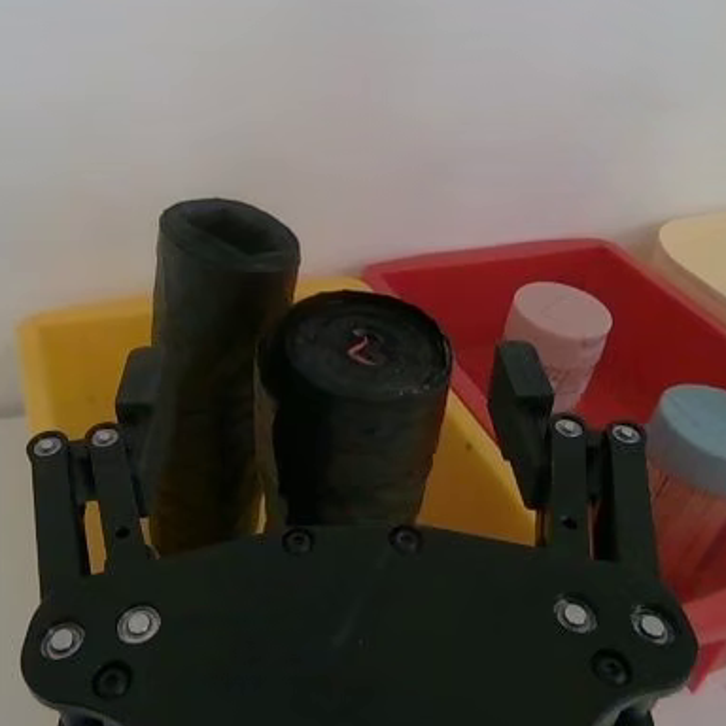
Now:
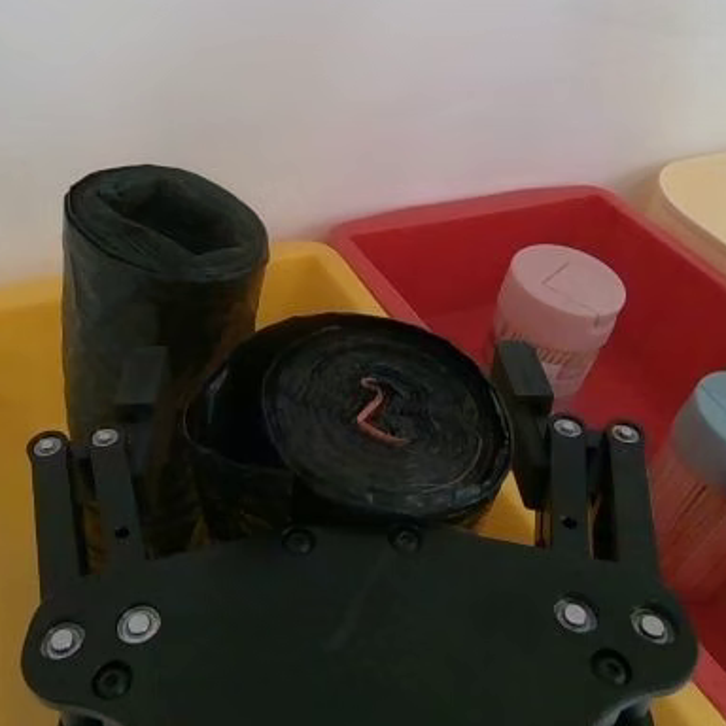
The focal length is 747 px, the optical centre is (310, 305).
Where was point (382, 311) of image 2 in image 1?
hidden
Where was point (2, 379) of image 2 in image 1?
[98, 375]
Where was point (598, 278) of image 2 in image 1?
[588, 309]
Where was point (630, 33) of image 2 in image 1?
[622, 108]
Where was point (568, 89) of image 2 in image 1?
[569, 155]
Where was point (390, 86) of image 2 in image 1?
[414, 151]
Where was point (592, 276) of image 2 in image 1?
[583, 307]
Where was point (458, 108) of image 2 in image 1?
[473, 170]
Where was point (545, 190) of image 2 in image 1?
[555, 241]
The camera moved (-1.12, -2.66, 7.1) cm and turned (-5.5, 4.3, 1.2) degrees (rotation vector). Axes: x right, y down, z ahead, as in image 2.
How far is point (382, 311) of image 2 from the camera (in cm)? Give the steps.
Same point in image 1: hidden, so can't triangulate
Depth by eye ≈ 33.6 cm
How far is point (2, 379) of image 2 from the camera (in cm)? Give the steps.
Same point in image 1: (98, 375)
Lens distortion: small
Without the rotation = (98, 375) rotated by (5.5, -4.3, -1.2) degrees = (38, 309)
Shift in y = 309 - 379 = -70 px
Pixels from centre = 309 - 305 = 4 px
Depth = (focal length × move down - pixels from centre × move ahead) / shift = (747 × (-2.66) - 4 × 7.1) / (-70) = (-1987.02 - 28.4) / (-70) = -2015.42 / (-70) = 28.8 cm
